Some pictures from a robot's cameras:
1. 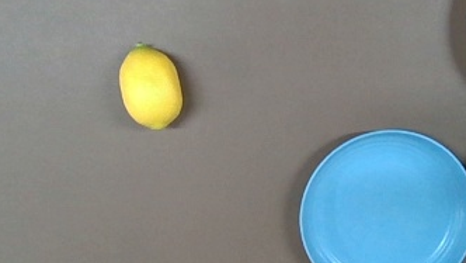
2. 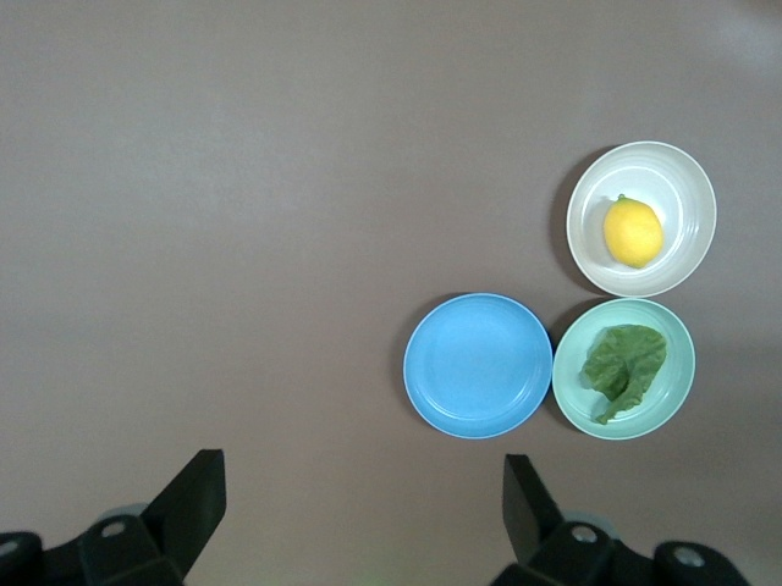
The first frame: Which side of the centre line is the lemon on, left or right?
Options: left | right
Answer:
left
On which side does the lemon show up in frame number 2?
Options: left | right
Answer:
right
